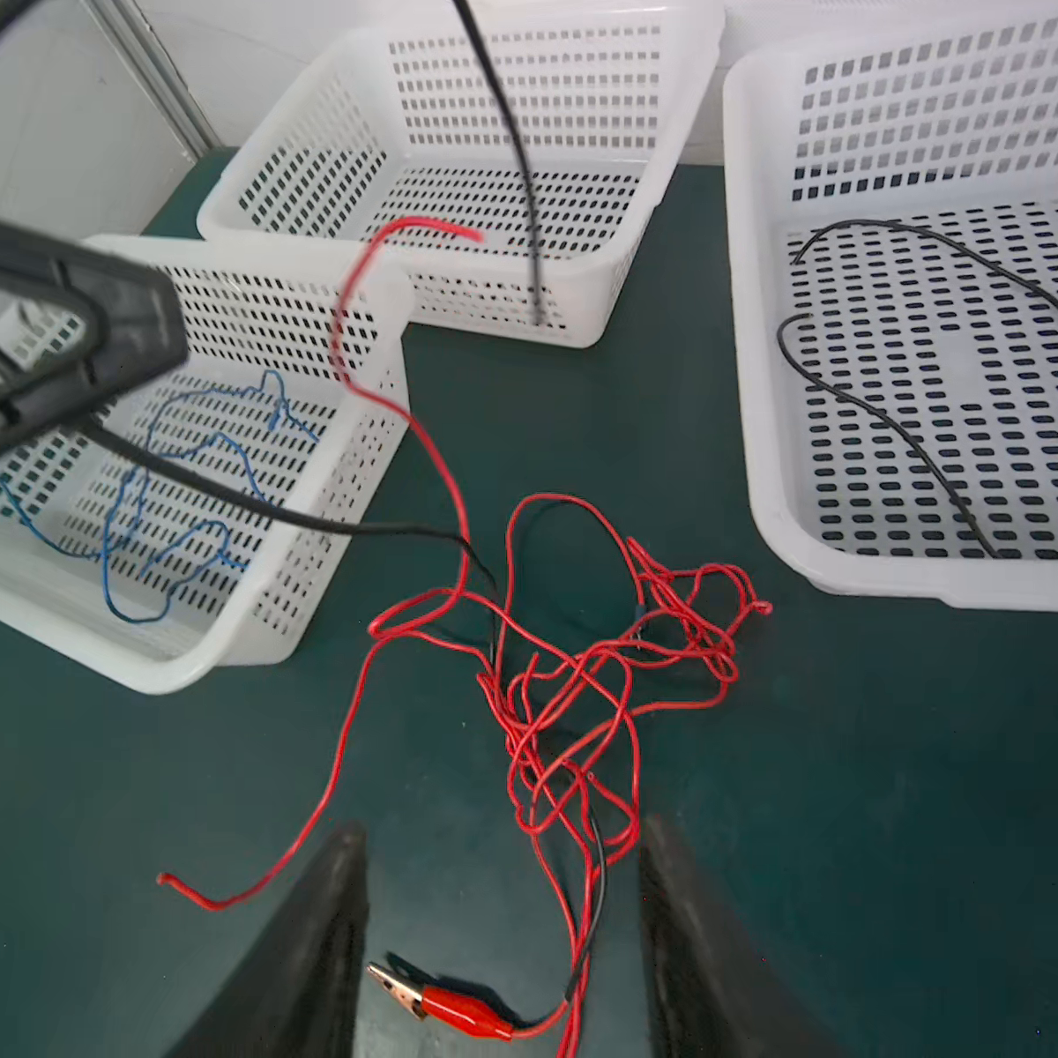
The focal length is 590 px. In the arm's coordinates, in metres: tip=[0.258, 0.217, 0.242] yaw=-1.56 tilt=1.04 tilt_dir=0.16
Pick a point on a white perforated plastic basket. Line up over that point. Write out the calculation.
White perforated plastic basket: pixel (261, 292)
Where the gripper would land: (615, 885)
Gap right in the image ≈ -0.206 m
Gap up in the image ≈ 0.348 m
Image right, in the arm's axes = (cos(yaw), sin(yaw)) = (cos(-1.56), sin(-1.56)) = (0.011, -1.000)
Image up, in the arm's axes = (-sin(yaw), cos(yaw)) = (1.000, 0.011)
Move = gap right * image right + gap up * image up = -0.206 * (0.011, -1.000) + 0.348 * (1.000, 0.011) = (0.346, 0.210) m
Target = tip + move = (0.258, 0.217) + (0.346, 0.210) = (0.604, 0.427) m
Length of the move = sqrt(0.346^2 + 0.210^2) = 0.405 m
Lined up before moving (within 0.02 m)? 0.405 >= 0.02, so no
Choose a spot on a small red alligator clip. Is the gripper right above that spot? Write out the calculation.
Small red alligator clip: pixel (426, 1001)
Where the gripper would land: (615, 885)
Gap right in the image ≈ -0.092 m
Gap up in the image ≈ -0.043 m
Image right, in the arm's axes = (cos(yaw), sin(yaw)) = (cos(-1.56), sin(-1.56)) = (0.011, -1.000)
Image up, in the arm's axes = (-sin(yaw), cos(yaw)) = (1.000, 0.011)
Move = gap right * image right + gap up * image up = -0.092 * (0.011, -1.000) + (-0.043) * (1.000, 0.011) = (-0.044, 0.092) m
Target = tip + move = (0.258, 0.217) + (-0.044, 0.092) = (0.214, 0.309) m
Length of the move = sqrt((-0.044)^2 + 0.092^2) = 0.102 m
Lined up (within 0.02 m)? 0.102 >= 0.02, so no
